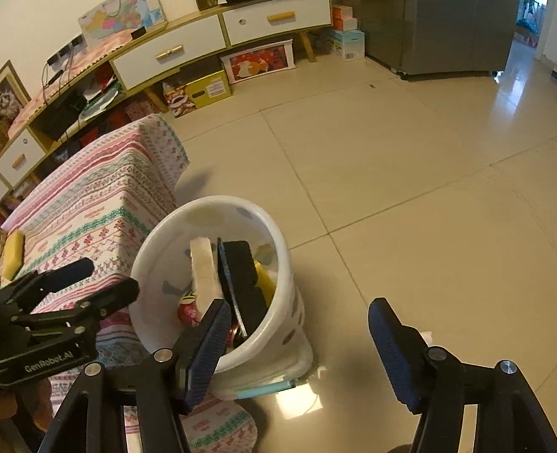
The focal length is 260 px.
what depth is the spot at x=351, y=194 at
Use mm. 638 mm from the camera.
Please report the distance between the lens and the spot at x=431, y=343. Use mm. It's 415 mm away.
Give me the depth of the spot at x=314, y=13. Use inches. It's about 33.9 in away.
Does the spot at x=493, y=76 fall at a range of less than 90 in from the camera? yes
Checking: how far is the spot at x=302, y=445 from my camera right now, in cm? It's roughly 36.3 cm from the lens.
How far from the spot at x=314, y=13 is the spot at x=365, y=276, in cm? That's roughly 109.5 cm.
